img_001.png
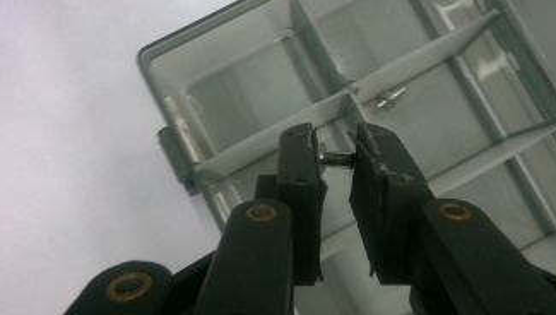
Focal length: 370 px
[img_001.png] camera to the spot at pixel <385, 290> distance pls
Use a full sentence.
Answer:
The spot at pixel <385, 290> lies at roughly 165 mm from the camera.
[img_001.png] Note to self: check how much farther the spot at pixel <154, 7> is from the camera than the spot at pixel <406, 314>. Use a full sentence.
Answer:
The spot at pixel <154, 7> is farther from the camera than the spot at pixel <406, 314> by 26 mm.
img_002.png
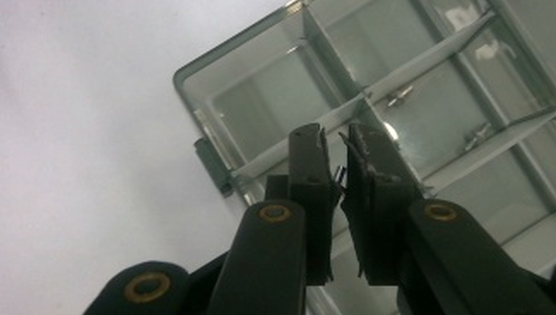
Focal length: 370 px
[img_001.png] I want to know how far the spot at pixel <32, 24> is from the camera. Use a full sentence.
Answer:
The spot at pixel <32, 24> is at a depth of 195 mm.
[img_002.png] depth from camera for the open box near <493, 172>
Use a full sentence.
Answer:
The estimated depth of the open box near <493, 172> from the camera is 180 mm.
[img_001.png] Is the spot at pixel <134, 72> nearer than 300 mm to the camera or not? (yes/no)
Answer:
yes
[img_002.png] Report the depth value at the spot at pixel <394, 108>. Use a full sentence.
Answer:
The spot at pixel <394, 108> is at a depth of 188 mm.
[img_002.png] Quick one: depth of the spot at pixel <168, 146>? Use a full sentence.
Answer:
As far as I can tell, the spot at pixel <168, 146> is 201 mm from the camera.
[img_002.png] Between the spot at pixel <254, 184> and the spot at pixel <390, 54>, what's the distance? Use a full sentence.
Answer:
The estimated distance from the spot at pixel <390, 54> to the spot at pixel <254, 184> is 98 mm.
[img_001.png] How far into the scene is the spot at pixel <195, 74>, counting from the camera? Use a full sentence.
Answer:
Relative to the camera, the spot at pixel <195, 74> sits at a depth of 183 mm.
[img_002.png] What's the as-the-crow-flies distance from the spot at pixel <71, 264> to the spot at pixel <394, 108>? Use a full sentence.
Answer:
The distance of the spot at pixel <71, 264> from the spot at pixel <394, 108> is about 188 mm.
